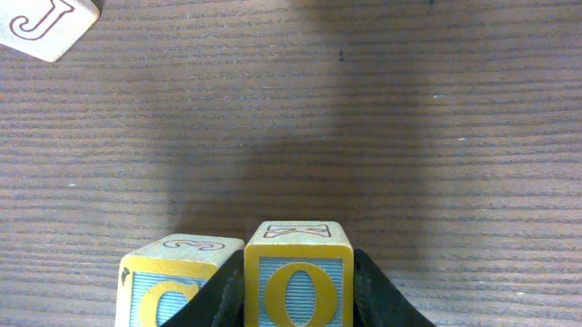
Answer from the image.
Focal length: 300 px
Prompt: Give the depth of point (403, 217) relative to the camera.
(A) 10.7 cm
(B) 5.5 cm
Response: (A) 10.7 cm

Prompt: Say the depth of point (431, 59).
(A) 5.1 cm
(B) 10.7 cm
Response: (B) 10.7 cm

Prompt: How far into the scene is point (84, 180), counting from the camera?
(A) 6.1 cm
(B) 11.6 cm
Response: (B) 11.6 cm

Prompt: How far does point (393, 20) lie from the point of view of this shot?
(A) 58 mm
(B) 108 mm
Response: (B) 108 mm

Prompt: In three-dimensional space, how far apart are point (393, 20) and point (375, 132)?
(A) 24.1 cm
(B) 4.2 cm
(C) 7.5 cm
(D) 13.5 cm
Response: (B) 4.2 cm

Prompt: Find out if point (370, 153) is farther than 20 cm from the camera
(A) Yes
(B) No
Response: (B) No

